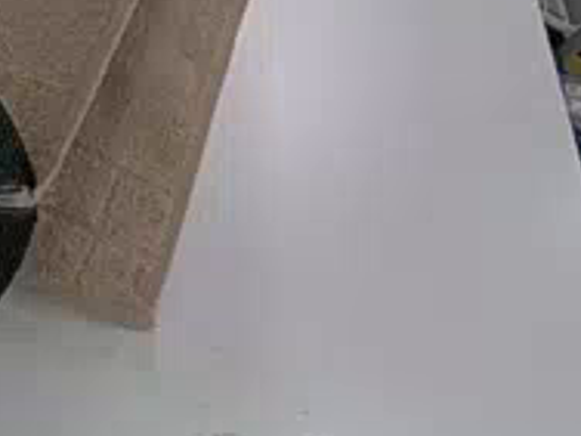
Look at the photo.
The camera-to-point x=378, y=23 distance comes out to 424 millimetres.
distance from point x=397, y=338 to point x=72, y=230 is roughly 174 millimetres
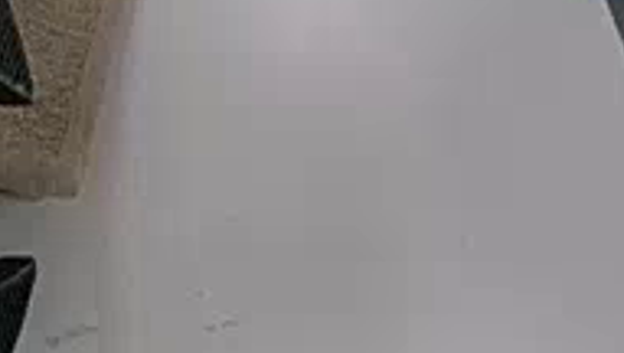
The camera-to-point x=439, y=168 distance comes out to 313 millimetres.
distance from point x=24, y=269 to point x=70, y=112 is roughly 78 millimetres
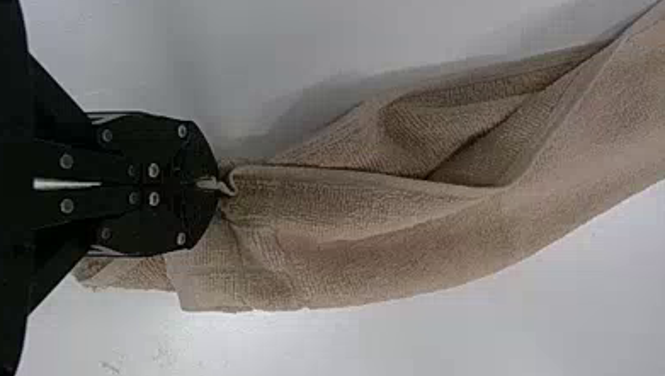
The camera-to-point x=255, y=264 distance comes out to 227 millimetres.
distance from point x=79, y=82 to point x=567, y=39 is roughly 280 millimetres
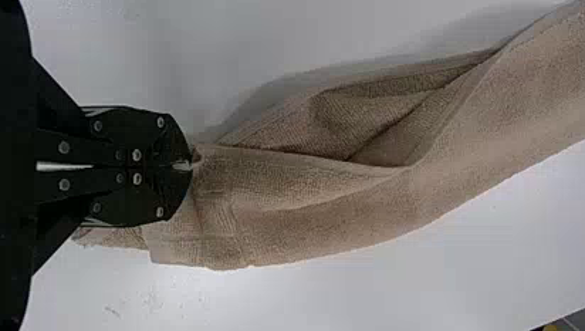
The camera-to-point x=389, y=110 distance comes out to 224 millimetres.
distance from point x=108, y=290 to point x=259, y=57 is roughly 230 millimetres
